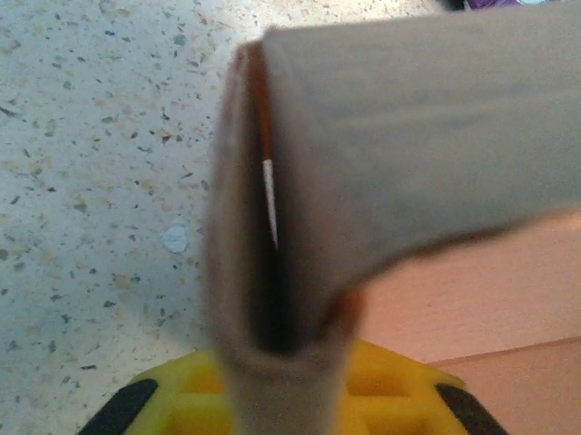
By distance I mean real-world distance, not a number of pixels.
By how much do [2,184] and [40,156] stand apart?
0.011 m

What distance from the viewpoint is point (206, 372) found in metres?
0.071

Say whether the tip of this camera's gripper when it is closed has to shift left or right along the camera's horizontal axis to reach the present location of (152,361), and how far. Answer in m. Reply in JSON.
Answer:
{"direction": "left", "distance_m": 0.037}

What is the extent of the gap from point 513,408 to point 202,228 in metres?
0.120

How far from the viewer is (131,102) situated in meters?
0.108

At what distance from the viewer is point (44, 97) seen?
9.6 centimetres

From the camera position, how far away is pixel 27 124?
92 mm

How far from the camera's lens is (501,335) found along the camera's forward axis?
0.418 ft

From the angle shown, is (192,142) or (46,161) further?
(192,142)

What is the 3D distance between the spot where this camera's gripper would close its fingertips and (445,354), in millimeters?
66

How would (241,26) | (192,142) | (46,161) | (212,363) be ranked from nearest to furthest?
(212,363), (46,161), (192,142), (241,26)

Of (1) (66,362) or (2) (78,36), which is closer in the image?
(1) (66,362)

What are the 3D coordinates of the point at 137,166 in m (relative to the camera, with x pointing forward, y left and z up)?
(0.103, 0.045, 0.015)

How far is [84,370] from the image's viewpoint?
84 mm

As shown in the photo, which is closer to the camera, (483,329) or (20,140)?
(20,140)

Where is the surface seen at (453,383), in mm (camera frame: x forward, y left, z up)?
(63, -29, -30)

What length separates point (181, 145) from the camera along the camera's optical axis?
112mm

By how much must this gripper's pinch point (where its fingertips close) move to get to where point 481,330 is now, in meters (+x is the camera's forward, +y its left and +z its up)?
(0.033, -0.068, -0.007)

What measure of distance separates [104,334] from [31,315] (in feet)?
0.054

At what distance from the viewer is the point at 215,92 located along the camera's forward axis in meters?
0.124

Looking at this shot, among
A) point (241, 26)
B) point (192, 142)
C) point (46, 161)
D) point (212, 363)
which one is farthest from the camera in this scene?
point (241, 26)

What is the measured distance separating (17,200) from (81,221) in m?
0.015

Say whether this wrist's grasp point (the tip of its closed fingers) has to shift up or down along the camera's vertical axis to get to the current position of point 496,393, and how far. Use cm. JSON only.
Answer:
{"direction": "down", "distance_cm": 2.7}

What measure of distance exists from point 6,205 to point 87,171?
0.065 feet

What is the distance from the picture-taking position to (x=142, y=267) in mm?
96

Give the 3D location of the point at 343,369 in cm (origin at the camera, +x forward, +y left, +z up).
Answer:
(6.9, -1.0, -3.0)

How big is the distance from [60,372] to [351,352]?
2.64 inches
